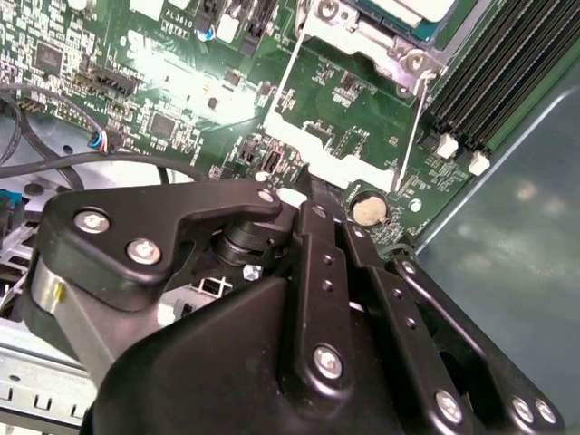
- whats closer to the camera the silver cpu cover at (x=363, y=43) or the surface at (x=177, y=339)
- the surface at (x=177, y=339)
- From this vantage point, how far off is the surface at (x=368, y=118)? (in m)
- 0.183 m
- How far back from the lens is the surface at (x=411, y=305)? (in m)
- 0.092 m
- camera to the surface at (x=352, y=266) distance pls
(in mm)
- 108 mm
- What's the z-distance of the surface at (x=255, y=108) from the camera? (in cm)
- 18.2 cm
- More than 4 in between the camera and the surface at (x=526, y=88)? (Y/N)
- Y
